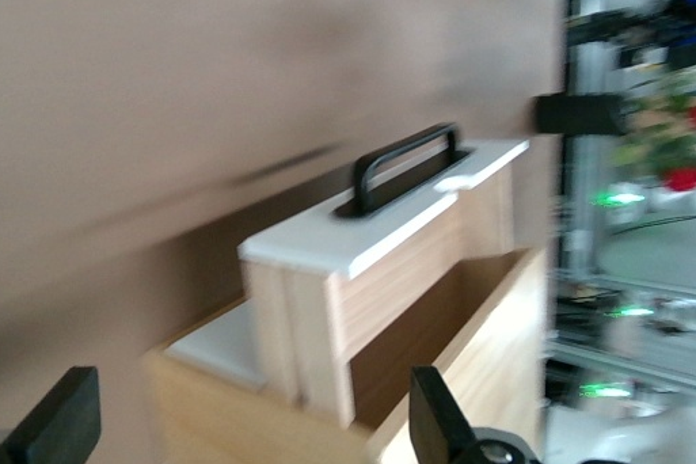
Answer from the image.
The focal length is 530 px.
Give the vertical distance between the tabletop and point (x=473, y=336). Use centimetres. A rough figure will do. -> approx. 21 cm
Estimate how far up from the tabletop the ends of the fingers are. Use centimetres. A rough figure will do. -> approx. 23 cm
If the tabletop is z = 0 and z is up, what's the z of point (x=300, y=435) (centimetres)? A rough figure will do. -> approx. 14 cm
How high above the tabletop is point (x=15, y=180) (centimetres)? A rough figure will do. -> approx. 0 cm
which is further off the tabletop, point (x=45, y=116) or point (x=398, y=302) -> point (x=398, y=302)
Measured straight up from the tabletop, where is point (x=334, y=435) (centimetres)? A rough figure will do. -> approx. 17 cm
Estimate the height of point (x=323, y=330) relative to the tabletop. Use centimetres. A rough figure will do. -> approx. 16 cm
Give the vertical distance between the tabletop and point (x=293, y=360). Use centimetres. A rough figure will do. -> approx. 14 cm
